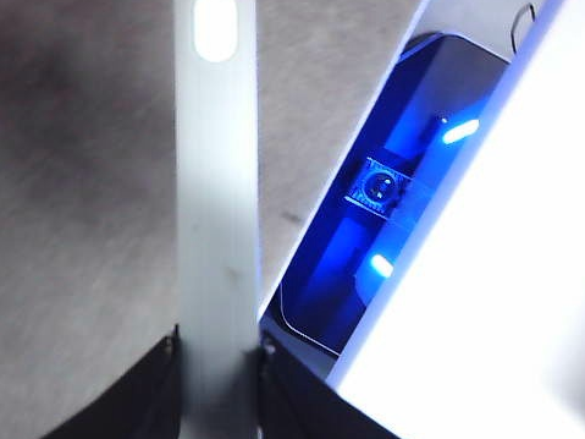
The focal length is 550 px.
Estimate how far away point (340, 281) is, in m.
0.921
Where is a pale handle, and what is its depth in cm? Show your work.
Position in the image: (215, 187)
Endpoints: (178, 237), (258, 237)
Span in pixels = 258 - 178 = 80 px
Actual span: about 1.7 cm
Distance = focal length * actual span / span in pixels = 550 * 1.7 / 80 = 11.7 cm
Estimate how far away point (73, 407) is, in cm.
26.5
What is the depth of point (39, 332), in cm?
26.2
